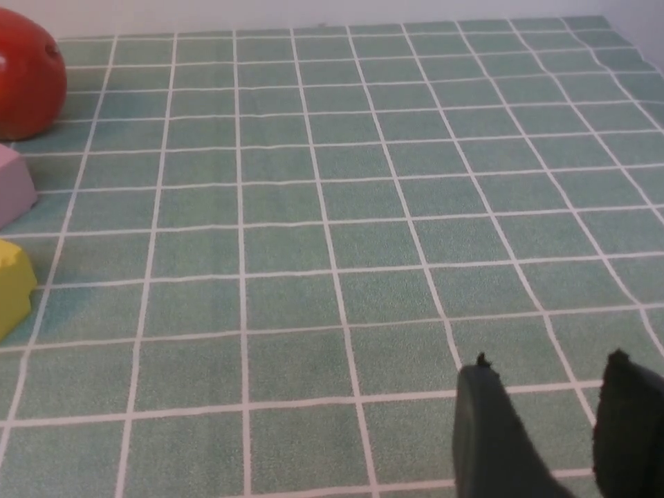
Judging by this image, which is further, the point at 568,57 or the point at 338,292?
the point at 568,57

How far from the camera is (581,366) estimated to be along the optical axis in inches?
11.23

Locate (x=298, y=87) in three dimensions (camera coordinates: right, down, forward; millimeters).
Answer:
(-25, -121, 472)

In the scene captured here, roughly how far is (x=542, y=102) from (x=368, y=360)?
278 mm

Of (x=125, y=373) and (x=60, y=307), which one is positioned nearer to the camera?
(x=125, y=373)

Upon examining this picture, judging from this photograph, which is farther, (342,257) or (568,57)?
(568,57)

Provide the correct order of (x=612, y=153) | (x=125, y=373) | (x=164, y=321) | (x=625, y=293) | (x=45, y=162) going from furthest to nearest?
(x=612, y=153) > (x=45, y=162) > (x=625, y=293) > (x=164, y=321) > (x=125, y=373)

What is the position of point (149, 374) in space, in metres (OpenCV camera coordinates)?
(-0.080, 0.055, 0.270)

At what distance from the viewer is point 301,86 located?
47.2cm

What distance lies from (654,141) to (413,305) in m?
0.23

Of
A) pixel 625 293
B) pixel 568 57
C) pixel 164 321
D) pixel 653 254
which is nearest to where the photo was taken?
pixel 164 321

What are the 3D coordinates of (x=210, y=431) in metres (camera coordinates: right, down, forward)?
(-0.049, 0.074, 0.251)

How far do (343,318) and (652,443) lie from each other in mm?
212

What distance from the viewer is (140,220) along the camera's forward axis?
13.71 inches

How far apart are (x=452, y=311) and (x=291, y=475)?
11.5cm

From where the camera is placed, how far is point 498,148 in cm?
41.8

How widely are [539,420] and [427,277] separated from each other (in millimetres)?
91

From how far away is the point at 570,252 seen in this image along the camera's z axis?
34.4 cm

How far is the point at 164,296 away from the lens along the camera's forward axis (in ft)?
1.00

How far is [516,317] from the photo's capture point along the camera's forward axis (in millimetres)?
306

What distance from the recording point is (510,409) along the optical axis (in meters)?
0.10

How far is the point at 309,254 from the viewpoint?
0.33 m

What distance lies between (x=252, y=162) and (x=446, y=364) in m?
0.19
